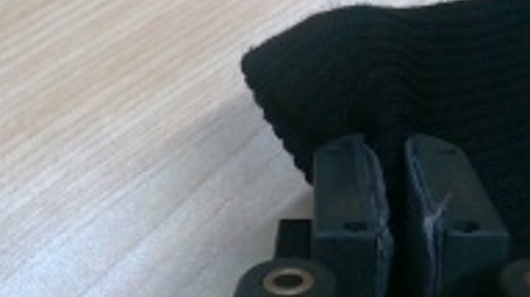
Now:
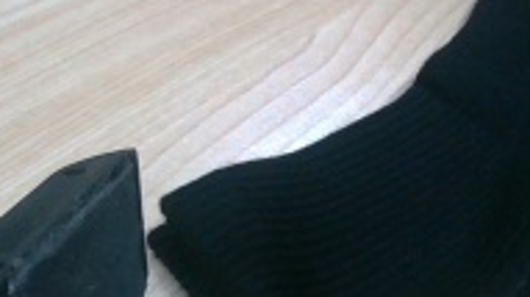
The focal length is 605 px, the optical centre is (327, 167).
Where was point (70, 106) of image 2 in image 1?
[208, 14]
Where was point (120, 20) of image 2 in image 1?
out of view
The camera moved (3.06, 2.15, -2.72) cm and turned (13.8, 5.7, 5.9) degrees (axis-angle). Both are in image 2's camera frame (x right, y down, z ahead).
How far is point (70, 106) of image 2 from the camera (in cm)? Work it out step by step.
Same point in image 1: (208, 14)
Lens distortion: small
Without the rotation = (208, 14) rotated by (-13.8, -5.7, -5.9) degrees = (141, 177)
Parallax in x = 141 - 70 = 71 px
Pixels from centre = 141 - 327 = -186 px
Depth = (focal length · move right - pixels from centre · move ahead) / parallax = (605 · 3.06 - (-186) · (-2.72)) / 71 = (1851.3 - 505.92) / 71 = 1345.38 / 71 = 18.9 cm
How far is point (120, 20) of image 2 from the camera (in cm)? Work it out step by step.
Same point in image 1: out of view, so can't triangulate
Estimated depth ≈ 21.6 cm
